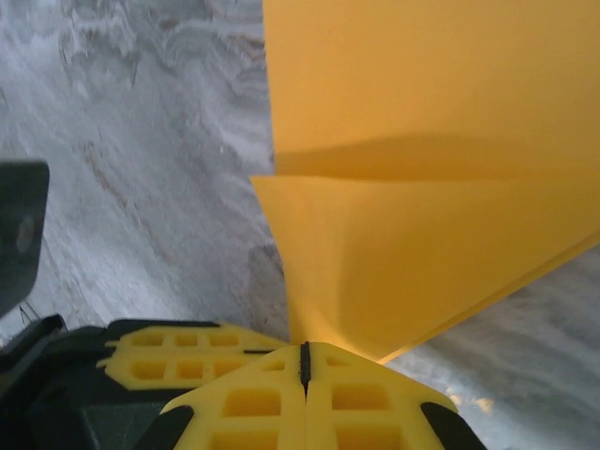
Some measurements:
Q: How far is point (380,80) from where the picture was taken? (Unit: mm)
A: Somewhere near 89 mm.
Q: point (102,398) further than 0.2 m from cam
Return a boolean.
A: False
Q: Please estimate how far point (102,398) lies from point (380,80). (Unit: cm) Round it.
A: It comes to 10 cm.
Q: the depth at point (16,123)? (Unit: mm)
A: Looks like 341 mm.
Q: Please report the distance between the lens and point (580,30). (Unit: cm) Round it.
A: Roughly 6 cm from the viewpoint.
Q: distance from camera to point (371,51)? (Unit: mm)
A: 89 mm from the camera.
